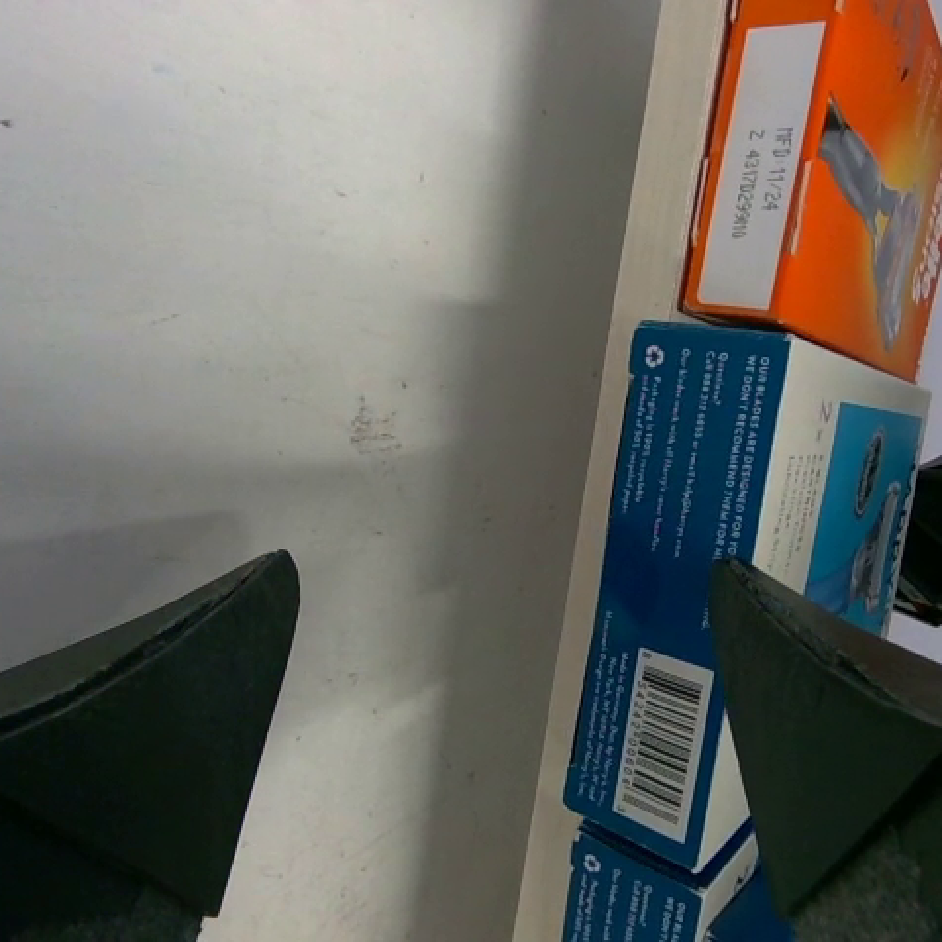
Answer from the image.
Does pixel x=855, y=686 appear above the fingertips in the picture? No.
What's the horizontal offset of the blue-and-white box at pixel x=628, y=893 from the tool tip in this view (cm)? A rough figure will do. Right 3 cm.
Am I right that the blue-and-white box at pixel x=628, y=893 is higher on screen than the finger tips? No.
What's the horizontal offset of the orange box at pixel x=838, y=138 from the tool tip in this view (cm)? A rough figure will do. Right 7 cm.
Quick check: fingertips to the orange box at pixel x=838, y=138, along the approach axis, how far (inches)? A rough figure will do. 3 in.
